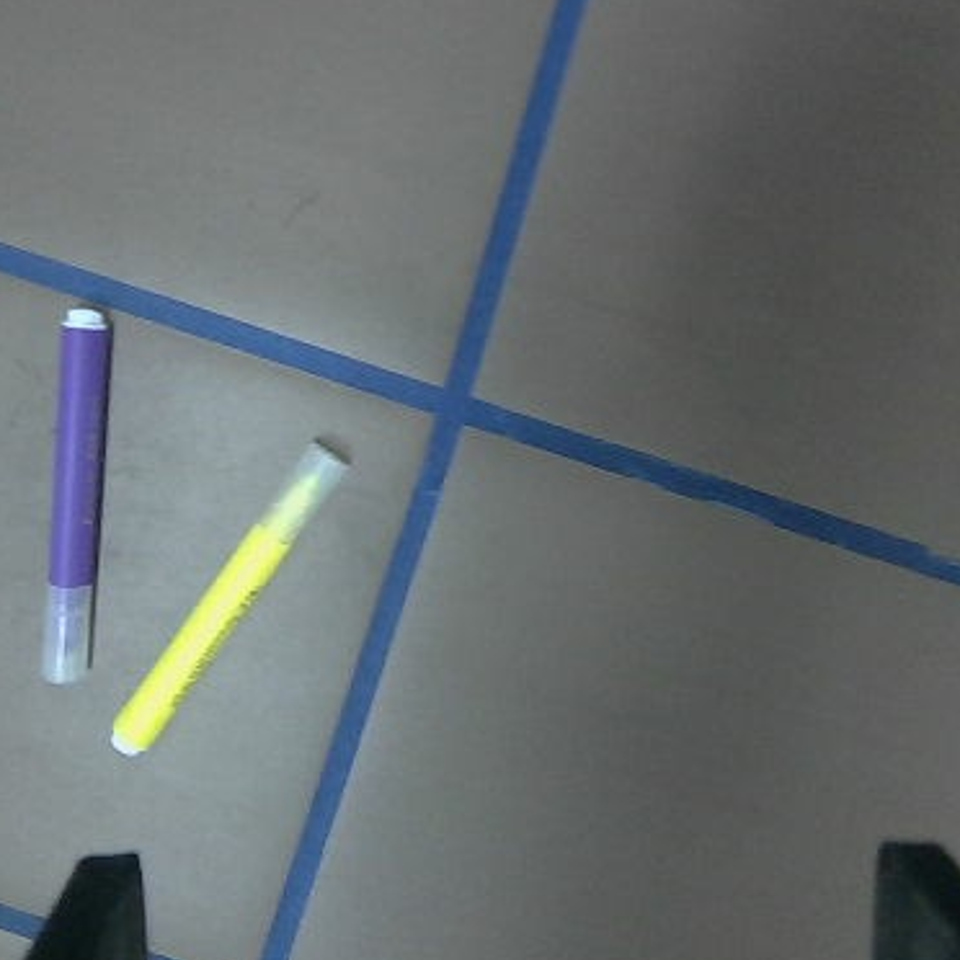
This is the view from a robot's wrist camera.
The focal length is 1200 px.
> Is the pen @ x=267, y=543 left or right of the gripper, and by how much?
left by 7 centimetres
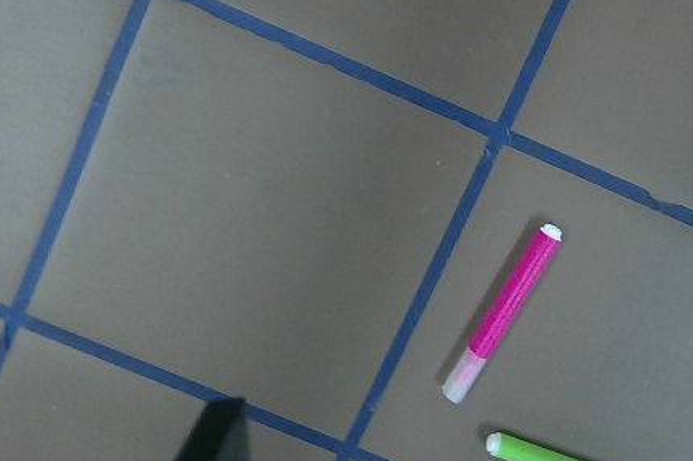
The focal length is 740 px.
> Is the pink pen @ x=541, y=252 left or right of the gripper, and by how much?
right by 7 centimetres
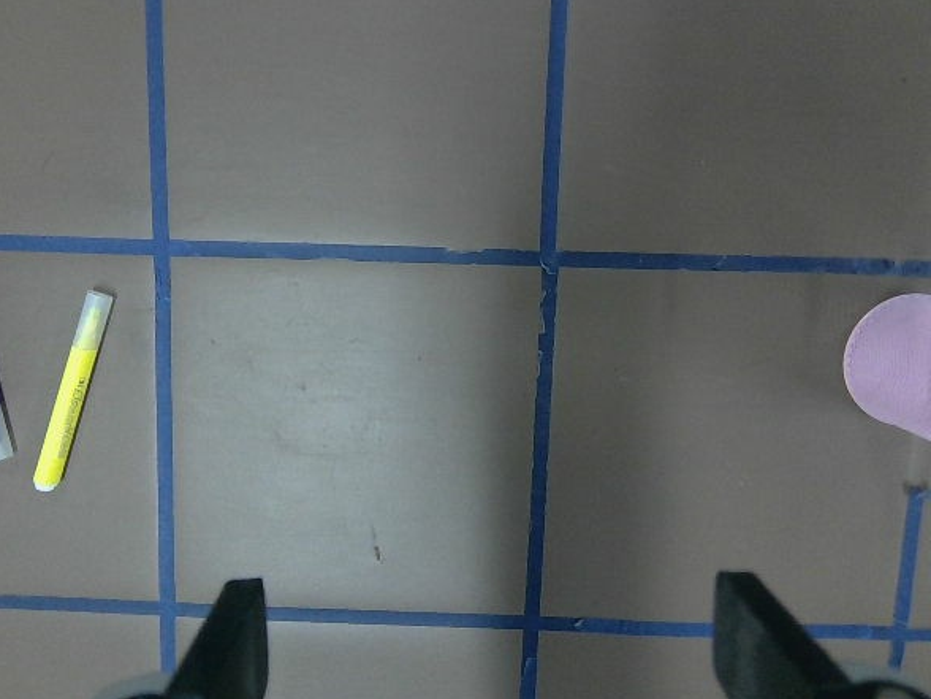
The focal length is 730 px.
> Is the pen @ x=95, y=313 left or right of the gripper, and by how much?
left by 22 centimetres
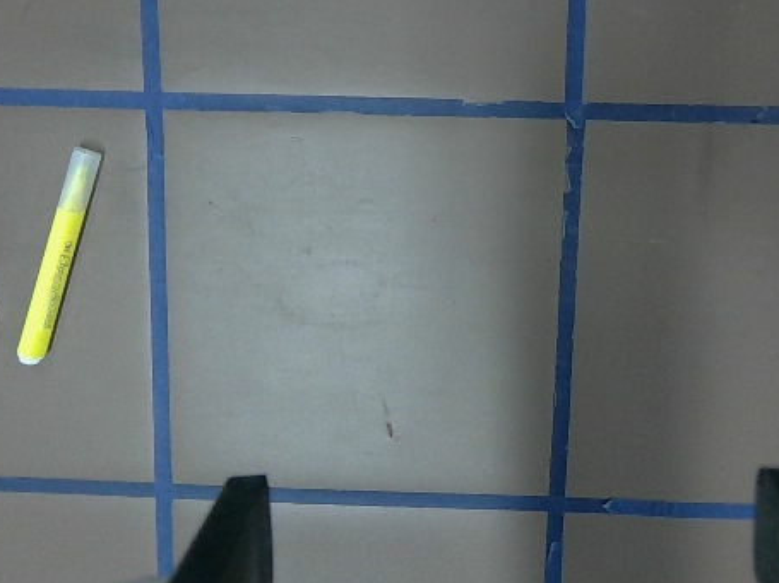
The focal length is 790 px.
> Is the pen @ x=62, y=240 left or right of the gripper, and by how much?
left by 24 centimetres
